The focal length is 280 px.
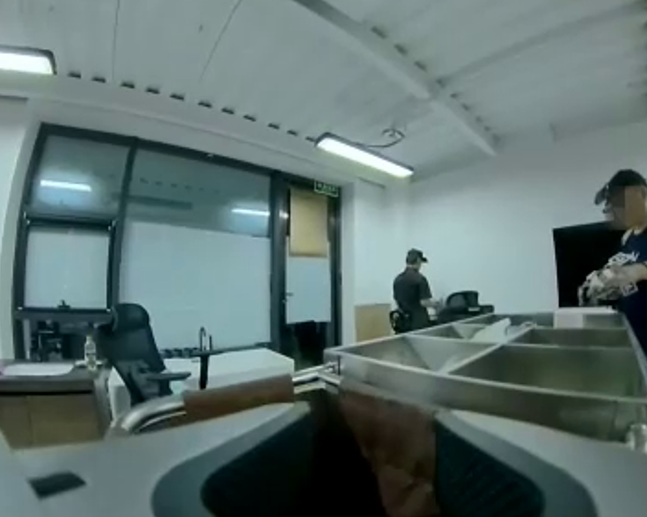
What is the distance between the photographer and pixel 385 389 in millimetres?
321

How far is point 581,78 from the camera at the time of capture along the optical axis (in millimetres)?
1467

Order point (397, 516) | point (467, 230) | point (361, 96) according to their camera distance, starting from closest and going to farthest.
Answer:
point (397, 516) → point (361, 96) → point (467, 230)

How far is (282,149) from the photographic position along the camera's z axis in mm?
2973

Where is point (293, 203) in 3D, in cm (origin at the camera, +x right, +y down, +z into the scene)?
(-38.3, -68.3, 345.7)

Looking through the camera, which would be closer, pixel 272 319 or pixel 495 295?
pixel 495 295

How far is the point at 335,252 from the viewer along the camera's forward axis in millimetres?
3693

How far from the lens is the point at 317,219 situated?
3.611 meters

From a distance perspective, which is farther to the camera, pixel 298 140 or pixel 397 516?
pixel 298 140

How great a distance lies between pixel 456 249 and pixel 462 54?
2057 millimetres

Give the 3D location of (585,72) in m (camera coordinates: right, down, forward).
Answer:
(2.036, -1.576, 1.399)

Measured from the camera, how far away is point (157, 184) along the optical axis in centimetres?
270.8

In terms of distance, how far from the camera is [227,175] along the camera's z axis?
3111 mm

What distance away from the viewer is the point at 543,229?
2231 mm

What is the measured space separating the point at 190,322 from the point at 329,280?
1754mm

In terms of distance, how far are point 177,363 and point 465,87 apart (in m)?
3.526

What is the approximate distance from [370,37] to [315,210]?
224.5cm

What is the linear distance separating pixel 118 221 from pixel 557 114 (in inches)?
175.73

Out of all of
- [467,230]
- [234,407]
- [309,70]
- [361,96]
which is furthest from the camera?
[467,230]

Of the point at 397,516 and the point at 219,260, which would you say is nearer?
the point at 397,516

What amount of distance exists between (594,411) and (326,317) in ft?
11.558

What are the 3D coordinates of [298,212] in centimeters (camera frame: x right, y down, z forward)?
(-31.5, -57.3, 348.4)

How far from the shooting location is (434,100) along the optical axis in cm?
196.9
